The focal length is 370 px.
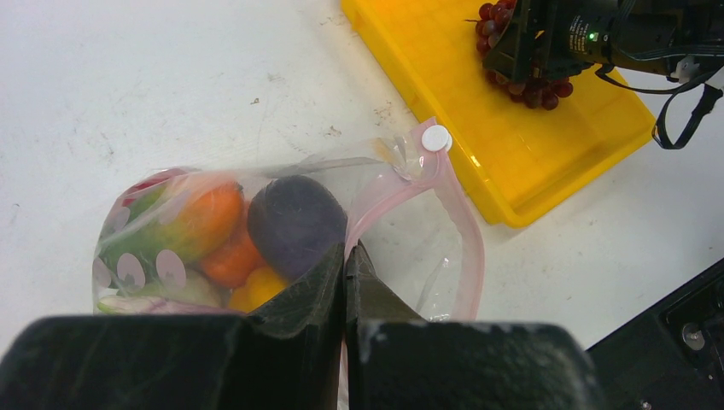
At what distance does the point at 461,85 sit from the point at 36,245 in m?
0.499

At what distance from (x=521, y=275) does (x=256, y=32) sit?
430 millimetres

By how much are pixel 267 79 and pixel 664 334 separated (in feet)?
1.824

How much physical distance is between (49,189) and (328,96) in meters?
0.307

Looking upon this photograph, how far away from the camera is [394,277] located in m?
0.400

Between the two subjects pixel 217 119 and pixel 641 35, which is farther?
pixel 217 119

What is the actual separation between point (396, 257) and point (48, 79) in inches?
16.67

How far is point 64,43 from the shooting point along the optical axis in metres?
0.408

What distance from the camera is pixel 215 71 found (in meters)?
0.428

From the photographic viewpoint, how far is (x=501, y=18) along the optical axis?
44.3 cm

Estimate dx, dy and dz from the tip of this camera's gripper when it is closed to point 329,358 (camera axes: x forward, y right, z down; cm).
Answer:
(-6.4, -0.2, 1.7)

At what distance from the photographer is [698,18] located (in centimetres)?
27.4

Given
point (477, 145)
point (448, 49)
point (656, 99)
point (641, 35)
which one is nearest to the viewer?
point (641, 35)

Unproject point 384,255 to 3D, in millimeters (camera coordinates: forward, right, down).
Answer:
(404, 27, 50)

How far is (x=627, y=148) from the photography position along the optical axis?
43.1cm

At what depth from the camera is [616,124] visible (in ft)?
1.531

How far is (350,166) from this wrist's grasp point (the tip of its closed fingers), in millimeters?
269

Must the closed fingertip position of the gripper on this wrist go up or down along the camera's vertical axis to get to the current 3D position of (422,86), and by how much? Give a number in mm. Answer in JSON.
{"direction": "up", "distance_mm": 149}

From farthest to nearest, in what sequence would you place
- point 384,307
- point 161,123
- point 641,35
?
1. point 161,123
2. point 641,35
3. point 384,307

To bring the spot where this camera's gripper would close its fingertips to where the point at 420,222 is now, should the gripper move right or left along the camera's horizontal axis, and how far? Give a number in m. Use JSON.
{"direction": "right", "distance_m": 0.074}

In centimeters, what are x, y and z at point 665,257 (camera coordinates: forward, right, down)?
(46.1, 38.6, 6.0)

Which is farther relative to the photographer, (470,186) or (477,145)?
(477,145)

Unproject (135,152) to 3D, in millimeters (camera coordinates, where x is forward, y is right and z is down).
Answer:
(389, -239, -61)

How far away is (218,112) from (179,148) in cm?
5.8

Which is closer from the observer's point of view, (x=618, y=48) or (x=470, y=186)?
(x=618, y=48)

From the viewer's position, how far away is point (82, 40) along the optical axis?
412 millimetres

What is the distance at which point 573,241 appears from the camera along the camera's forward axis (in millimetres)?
446
